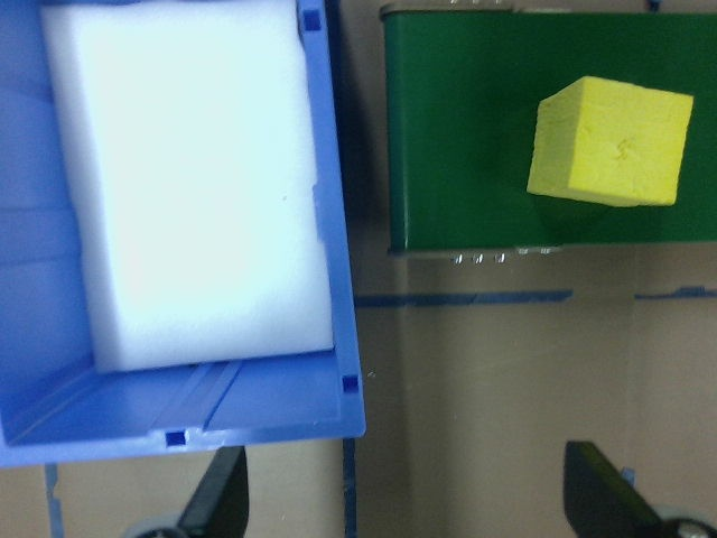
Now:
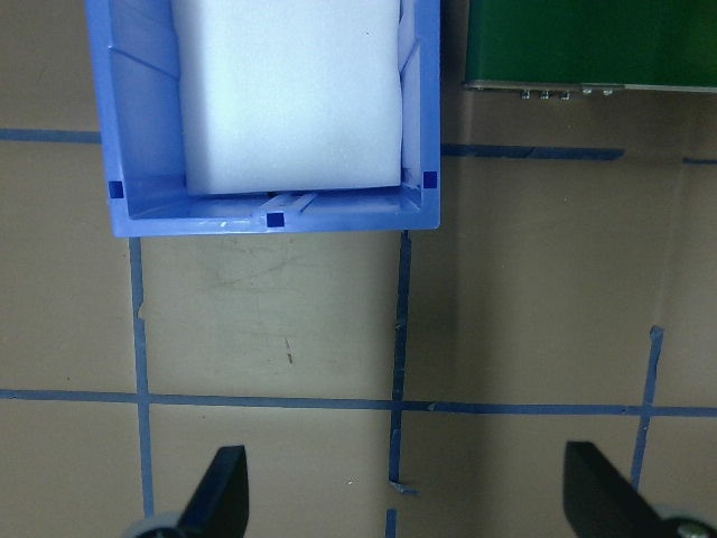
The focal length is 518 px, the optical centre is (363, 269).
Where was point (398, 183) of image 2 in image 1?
[330, 348]
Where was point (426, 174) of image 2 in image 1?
[345, 379]
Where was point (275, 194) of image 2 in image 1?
[196, 366]
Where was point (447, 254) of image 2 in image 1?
[393, 409]
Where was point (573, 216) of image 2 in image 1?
[525, 361]
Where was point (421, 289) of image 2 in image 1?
[368, 448]
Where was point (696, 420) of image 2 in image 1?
out of view
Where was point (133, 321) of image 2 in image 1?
[48, 503]
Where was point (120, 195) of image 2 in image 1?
out of view
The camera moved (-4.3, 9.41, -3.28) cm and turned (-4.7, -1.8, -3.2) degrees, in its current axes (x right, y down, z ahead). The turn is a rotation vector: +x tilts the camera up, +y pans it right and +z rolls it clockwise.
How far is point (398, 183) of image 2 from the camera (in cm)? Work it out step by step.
Same point in image 1: (330, 348)
Lens distortion: small
With the camera's turn undone = (330, 348) rotated by (4.7, 1.8, 3.2) degrees = (343, 303)
Disparity in y = 303 − 183 = 120 px
Pixels from centre = 303 − 269 = 34 px
Depth = (focal length × move down − pixels from centre × move ahead) ÷ disparity = (518 × 9.41 − 34 × (-3.28)) ÷ 120 = (4874.38 − (-111.52)) ÷ 120 = 4985.9 ÷ 120 = 41.5 cm
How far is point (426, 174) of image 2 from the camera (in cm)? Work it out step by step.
Same point in image 1: (345, 379)
Lens distortion: small
With the camera's turn undone = (345, 379) rotated by (4.7, 1.8, 3.2) degrees = (357, 335)
Disparity in y = 335 − 174 = 161 px
Pixels from centre = 335 − 269 = 66 px
Depth = (focal length × move down − pixels from centre × move ahead) ÷ disparity = (518 × 9.41 − 66 × (-3.28)) ÷ 161 = (4874.38 − (-216.48)) ÷ 161 = 5090.86 ÷ 161 = 31.6 cm
